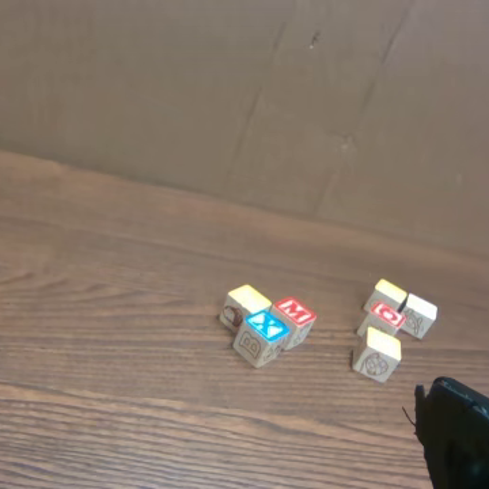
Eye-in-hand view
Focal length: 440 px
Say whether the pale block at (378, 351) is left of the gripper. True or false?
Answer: False.
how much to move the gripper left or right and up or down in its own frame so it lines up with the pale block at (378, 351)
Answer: Move 0.164 meters right and 0.173 meters down.
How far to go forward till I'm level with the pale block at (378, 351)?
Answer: Roughly 0.226 meters ahead of the tips.
